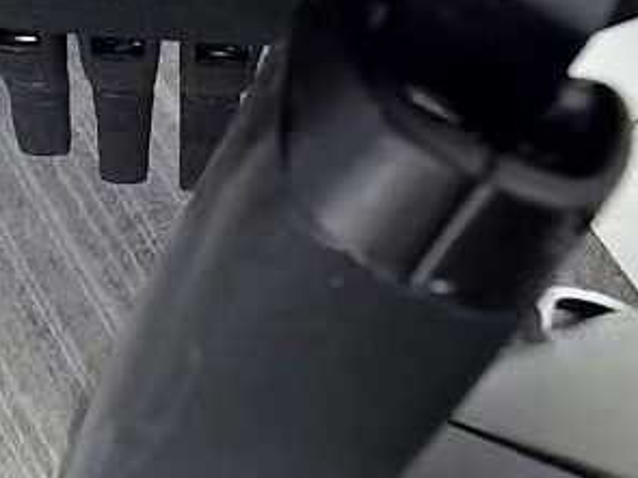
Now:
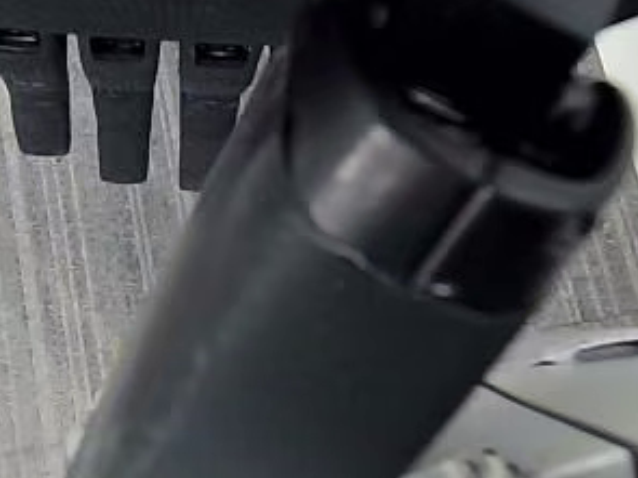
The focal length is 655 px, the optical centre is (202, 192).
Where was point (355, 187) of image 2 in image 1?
moved
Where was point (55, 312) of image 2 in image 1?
out of view
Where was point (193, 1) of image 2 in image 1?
on the gripper
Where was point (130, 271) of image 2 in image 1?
[43, 339]
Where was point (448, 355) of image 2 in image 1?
on the gripper
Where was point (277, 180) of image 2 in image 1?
on the gripper
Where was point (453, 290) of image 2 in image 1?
on the gripper
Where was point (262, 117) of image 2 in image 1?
on the gripper
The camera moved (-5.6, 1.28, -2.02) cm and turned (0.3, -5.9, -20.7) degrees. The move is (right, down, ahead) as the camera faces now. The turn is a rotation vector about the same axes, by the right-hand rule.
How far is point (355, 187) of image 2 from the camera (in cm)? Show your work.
Same point in image 1: it moved, so can't triangulate
Depth ≈ 5.3 cm
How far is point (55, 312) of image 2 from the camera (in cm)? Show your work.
Same point in image 1: out of view, so can't triangulate
Depth ≈ 65.9 cm
